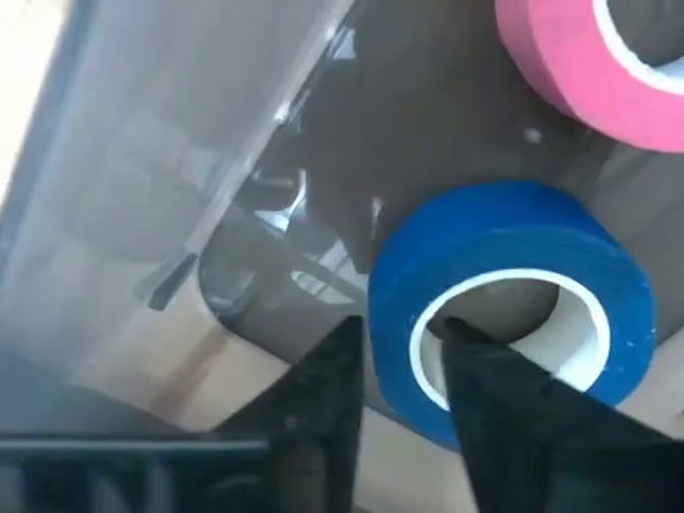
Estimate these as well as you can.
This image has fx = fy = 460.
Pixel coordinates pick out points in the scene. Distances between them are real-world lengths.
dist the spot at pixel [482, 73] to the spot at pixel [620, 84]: 3.6cm
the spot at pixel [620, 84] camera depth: 7.4cm
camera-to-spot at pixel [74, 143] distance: 12.0cm
